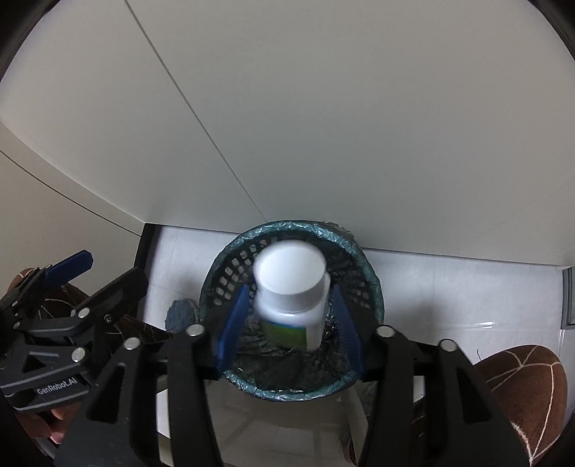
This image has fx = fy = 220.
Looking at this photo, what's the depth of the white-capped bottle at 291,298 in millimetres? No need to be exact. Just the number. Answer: 82
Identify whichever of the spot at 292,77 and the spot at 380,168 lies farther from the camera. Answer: spot at 380,168
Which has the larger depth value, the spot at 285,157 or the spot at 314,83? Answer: spot at 285,157
